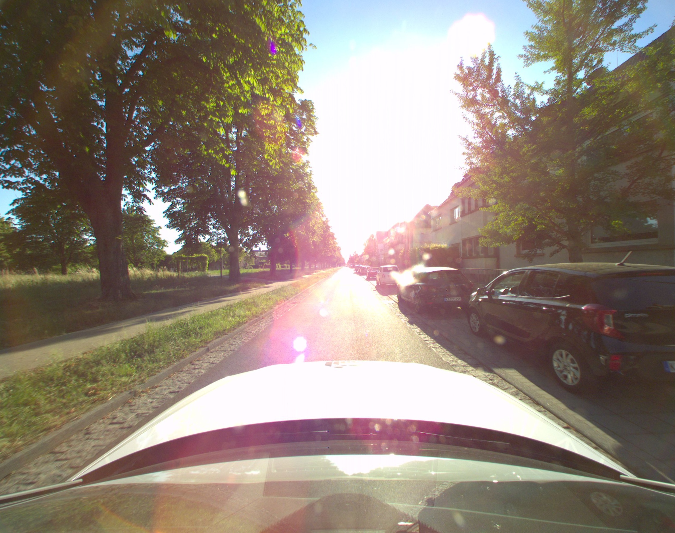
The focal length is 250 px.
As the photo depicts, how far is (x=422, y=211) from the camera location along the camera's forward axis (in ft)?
140

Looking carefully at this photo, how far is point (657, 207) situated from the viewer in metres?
7.74

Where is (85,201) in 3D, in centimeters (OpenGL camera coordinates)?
(-938, 230, -922)

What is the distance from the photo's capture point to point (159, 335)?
16.6 feet

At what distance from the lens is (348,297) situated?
1243 centimetres

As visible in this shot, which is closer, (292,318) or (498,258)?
(292,318)

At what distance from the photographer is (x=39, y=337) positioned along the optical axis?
538 cm

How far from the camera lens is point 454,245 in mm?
19550

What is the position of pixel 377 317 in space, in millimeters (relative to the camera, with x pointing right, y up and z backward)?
(1075, -1557, -7573)

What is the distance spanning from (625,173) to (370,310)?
774 centimetres

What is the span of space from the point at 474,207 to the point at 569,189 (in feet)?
33.7

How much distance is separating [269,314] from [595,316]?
7.95m

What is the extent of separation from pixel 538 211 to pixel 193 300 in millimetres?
13286

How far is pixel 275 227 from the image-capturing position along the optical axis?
2975cm

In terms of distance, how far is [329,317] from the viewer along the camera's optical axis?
25.5 feet

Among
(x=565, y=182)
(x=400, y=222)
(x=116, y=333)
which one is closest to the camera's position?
(x=116, y=333)

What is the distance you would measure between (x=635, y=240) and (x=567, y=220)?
3.47 meters

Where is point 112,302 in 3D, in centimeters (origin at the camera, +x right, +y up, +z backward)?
(-798, -128, -876)

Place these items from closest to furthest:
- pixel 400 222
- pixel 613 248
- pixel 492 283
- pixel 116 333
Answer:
1. pixel 492 283
2. pixel 116 333
3. pixel 613 248
4. pixel 400 222

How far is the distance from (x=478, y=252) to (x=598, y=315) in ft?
51.3

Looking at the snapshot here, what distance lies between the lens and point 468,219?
59.0 ft

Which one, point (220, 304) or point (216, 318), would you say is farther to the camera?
point (220, 304)
